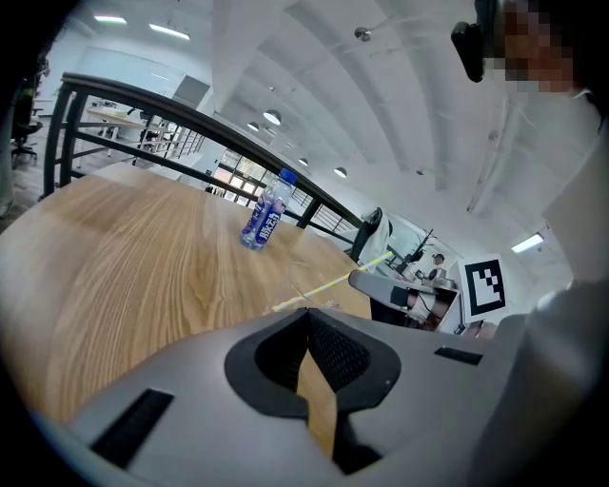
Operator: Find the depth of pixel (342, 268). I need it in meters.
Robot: About 0.635 meters.
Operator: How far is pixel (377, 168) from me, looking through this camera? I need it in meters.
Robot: About 4.763 meters from the camera.
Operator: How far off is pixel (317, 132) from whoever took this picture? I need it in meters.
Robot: 4.752 meters.
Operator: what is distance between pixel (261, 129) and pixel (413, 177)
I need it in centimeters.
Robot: Somewhere around 604.4 centimeters.
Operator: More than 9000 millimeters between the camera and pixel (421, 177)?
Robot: No
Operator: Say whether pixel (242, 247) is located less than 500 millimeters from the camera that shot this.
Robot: Yes
